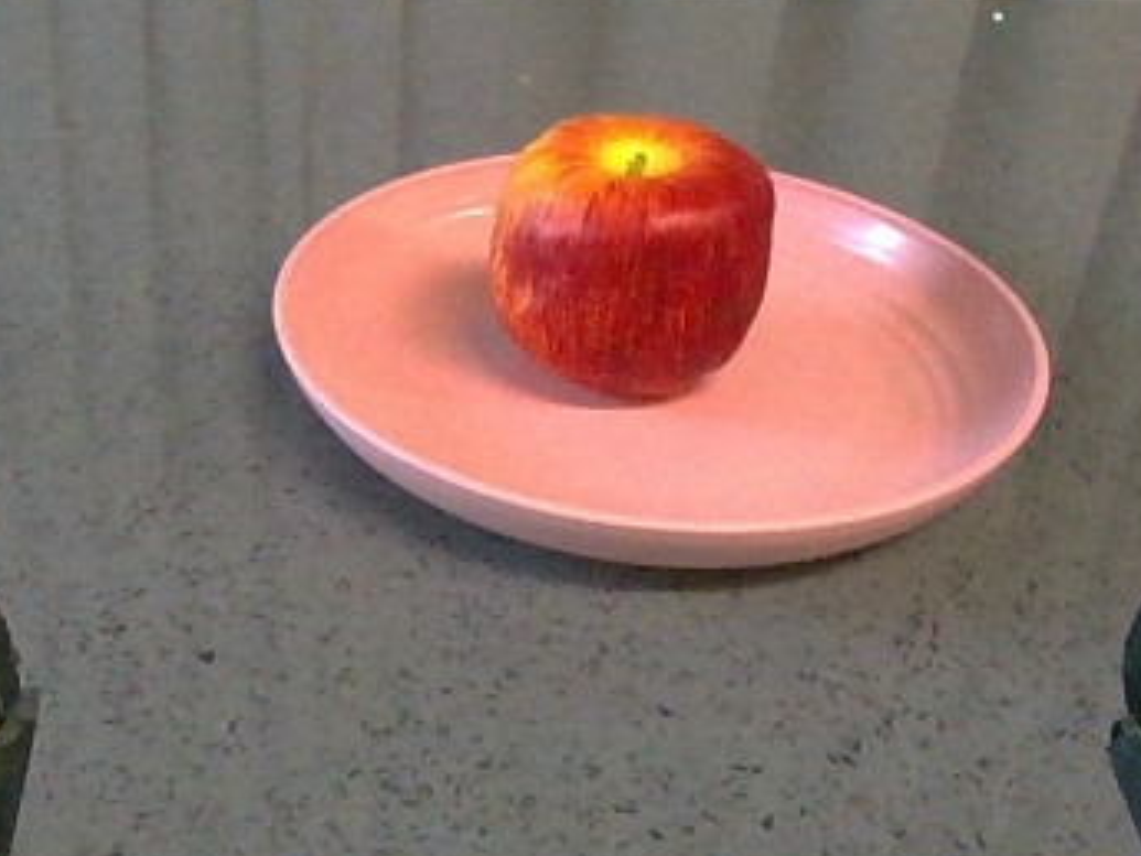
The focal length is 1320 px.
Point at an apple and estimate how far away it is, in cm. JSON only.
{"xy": [630, 256], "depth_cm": 30.7}
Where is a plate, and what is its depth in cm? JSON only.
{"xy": [894, 428], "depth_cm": 33.3}
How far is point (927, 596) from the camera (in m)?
0.29
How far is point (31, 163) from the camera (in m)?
0.50
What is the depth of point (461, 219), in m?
0.41
